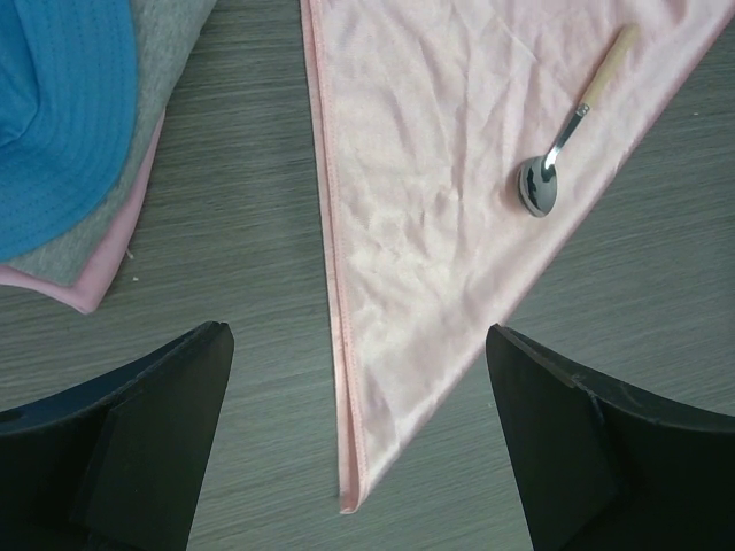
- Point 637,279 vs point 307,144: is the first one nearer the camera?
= no
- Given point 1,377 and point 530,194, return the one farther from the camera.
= point 530,194
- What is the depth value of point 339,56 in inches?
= 12
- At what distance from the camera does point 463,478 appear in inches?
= 14
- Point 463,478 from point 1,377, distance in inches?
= 13
